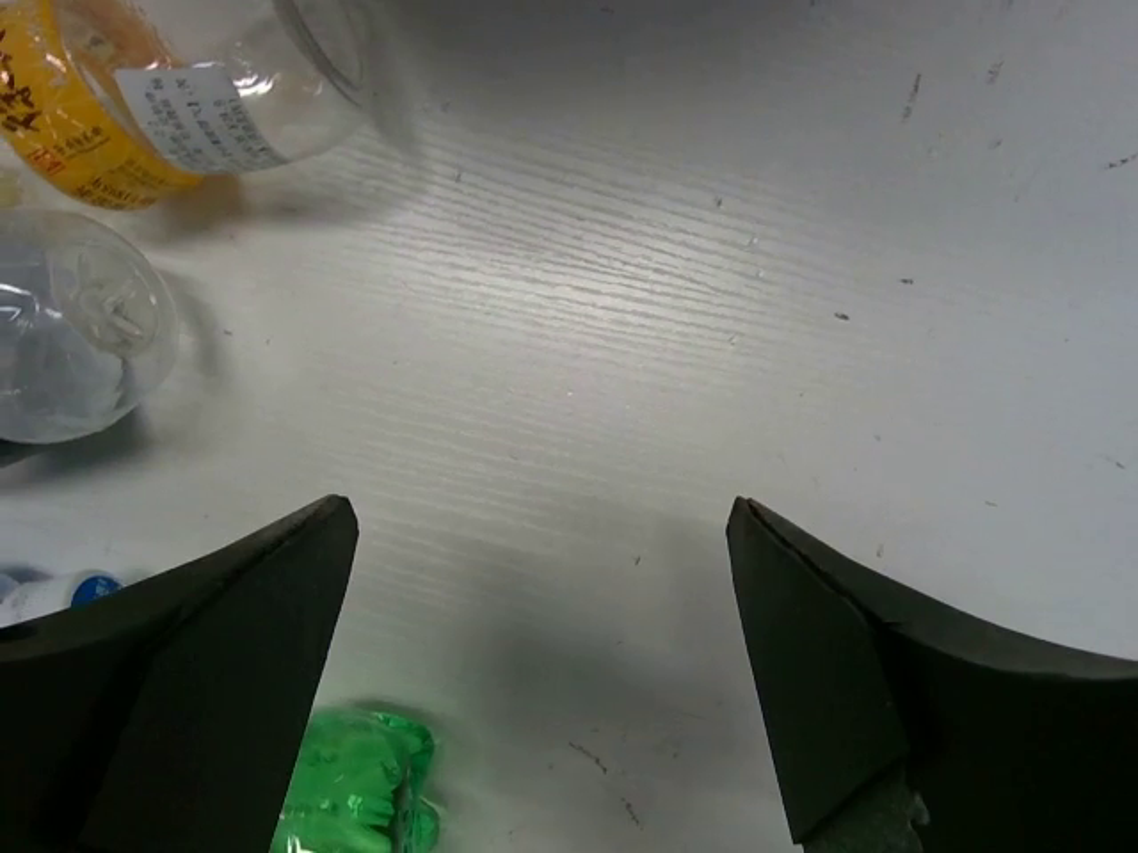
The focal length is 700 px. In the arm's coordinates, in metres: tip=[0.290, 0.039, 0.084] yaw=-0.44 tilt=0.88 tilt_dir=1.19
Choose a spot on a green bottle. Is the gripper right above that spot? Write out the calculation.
Green bottle: pixel (352, 800)
Where the gripper would land: (565, 487)
Gap right in the image ≈ -0.052 m
Gap up in the image ≈ -0.079 m
Image right, in the arm's axes = (cos(yaw), sin(yaw)) = (cos(-0.44), sin(-0.44)) = (0.905, -0.426)
Image up, in the arm's axes = (-sin(yaw), cos(yaw)) = (0.426, 0.905)
Move = gap right × image right + gap up × image up = -0.052 × (0.905, -0.426) + (-0.079) × (0.426, 0.905) = (-0.081, -0.049) m
New position = tip + move = (0.290, 0.039) + (-0.081, -0.049) = (0.209, -0.010) m
Distance to move = √((-0.081)² + (-0.049)²) = 0.095 m
Lined up (within 0.02 m)? 0.095 ≥ 0.02, so no
